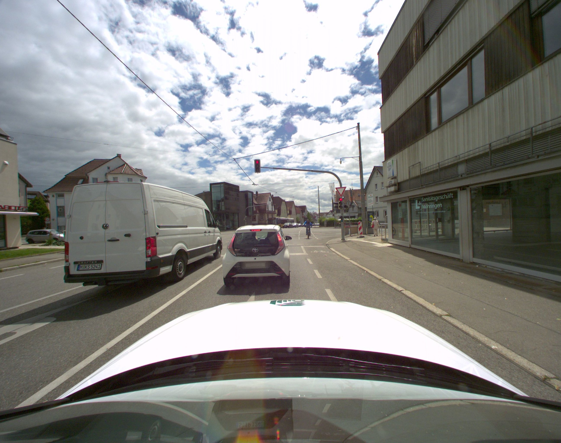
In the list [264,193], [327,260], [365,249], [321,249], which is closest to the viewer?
[327,260]

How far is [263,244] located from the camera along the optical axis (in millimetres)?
4991

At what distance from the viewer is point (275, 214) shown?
248 feet

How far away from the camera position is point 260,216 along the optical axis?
206 ft

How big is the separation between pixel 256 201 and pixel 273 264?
60.8 metres

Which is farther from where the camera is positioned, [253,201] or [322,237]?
[253,201]

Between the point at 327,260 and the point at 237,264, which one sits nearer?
the point at 237,264

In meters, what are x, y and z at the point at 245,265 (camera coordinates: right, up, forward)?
(-0.88, -1.02, 4.81)

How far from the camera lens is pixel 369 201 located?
48804 mm

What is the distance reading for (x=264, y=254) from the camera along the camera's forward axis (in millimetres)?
4841

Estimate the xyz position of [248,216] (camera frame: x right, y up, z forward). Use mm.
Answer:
(-9037, 1013, 52716)

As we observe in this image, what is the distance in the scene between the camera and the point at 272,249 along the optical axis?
4905 mm

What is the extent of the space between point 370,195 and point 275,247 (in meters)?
47.9

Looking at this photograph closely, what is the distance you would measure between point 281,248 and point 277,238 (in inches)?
10.1

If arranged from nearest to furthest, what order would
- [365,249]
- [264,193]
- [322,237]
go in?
[365,249] → [322,237] → [264,193]

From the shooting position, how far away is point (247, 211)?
2055 inches

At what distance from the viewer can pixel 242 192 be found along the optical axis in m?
52.3

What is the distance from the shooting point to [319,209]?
189 feet

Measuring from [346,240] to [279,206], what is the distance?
61784mm

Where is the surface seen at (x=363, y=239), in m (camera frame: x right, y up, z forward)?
(5.50, -1.35, 14.62)

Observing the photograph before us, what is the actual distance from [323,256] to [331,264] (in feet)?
4.84

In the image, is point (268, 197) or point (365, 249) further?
point (268, 197)

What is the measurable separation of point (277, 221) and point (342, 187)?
127 ft
